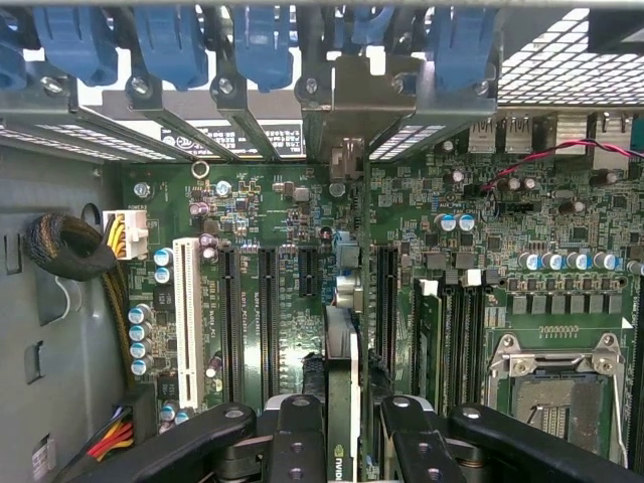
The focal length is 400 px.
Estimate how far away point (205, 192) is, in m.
0.20
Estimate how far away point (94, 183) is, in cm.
18.8
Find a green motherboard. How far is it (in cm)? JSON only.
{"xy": [273, 212], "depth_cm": 20.5}
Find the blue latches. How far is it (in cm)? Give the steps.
Position in the image: (262, 41)
Edges: (235, 50), (288, 47)
Size in the image = sqrt((288 - 235)^2 + (50 - 47)^2) = 53 px
True size: about 1.1 cm
Depth = focal length * true size / size in the image = 400 * 1.1 / 53 = 8.3 cm
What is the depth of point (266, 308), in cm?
20.9
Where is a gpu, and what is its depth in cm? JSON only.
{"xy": [341, 353], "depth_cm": 13.3}
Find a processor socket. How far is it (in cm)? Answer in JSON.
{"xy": [564, 387], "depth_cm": 21.5}
